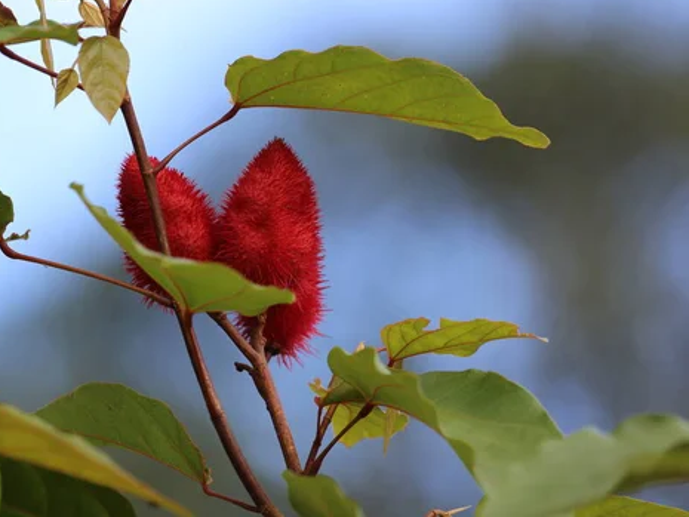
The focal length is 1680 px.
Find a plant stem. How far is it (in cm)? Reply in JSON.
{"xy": [82, 273], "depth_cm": 39.4}
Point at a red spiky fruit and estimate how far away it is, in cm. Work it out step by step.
Position in the image: (276, 245)
Opposite edges: (264, 147), (291, 357)
Size in the image = sqrt((291 - 264)^2 + (357 - 147)^2) = 212 px
True size: about 5.1 cm
Depth = focal length * true size / size in the image = 1680 * 5.1 / 212 = 40.4 cm
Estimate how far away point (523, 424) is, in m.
0.368
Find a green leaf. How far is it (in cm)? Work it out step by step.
Position in the image: (374, 91)
Opposite edges: (231, 67), (548, 141)
Size in the image = sqrt((548 - 231)^2 + (141 - 67)^2) = 326 px
True size: about 7.6 cm
Depth = focal length * true size / size in the image = 1680 * 7.6 / 326 = 39.2 cm
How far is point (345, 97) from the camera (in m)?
0.392
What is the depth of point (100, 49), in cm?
37.5
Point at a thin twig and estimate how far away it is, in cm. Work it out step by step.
Position in the image: (190, 329)
Opposite edges: (125, 98), (261, 513)
Size in the image = sqrt((261 - 125)^2 + (513 - 98)^2) = 437 px
True size: about 9.8 cm
Depth = focal length * true size / size in the image = 1680 * 9.8 / 437 = 37.7 cm
